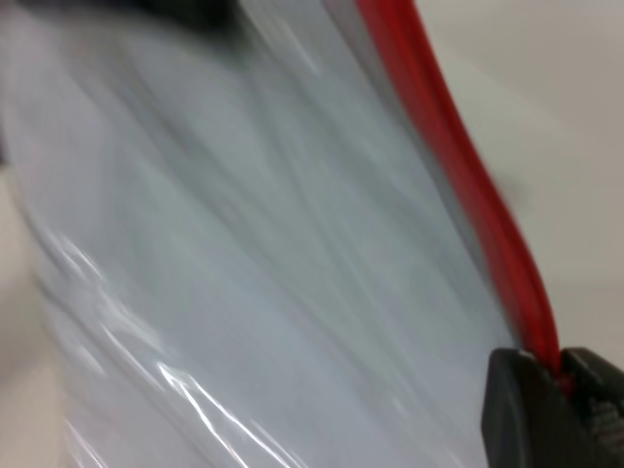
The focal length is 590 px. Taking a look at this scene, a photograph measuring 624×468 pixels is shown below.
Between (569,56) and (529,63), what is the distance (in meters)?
0.02

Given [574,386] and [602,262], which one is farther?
[602,262]

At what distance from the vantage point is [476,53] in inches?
13.85

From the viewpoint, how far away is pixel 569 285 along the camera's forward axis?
0.794 ft

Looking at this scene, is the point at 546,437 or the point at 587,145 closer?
the point at 546,437

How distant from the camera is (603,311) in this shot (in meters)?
0.23

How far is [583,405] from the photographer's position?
4.07 inches

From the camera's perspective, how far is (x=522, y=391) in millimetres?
109

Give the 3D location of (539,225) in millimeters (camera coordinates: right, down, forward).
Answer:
(103, -6, 264)

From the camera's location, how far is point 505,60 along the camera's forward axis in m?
0.34

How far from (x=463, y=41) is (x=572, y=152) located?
120 mm

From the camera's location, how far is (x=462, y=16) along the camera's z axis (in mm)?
378

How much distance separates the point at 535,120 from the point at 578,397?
0.23 m

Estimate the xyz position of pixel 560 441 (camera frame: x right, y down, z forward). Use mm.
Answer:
(39, 31, 92)

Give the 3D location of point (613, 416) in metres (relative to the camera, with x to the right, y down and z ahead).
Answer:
(0.050, 0.029, 0.098)

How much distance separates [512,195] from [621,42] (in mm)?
106

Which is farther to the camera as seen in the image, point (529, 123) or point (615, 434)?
point (529, 123)

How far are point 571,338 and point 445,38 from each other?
21.8 centimetres

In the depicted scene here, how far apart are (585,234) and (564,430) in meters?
0.18

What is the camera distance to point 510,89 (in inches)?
12.68

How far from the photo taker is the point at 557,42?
0.33m
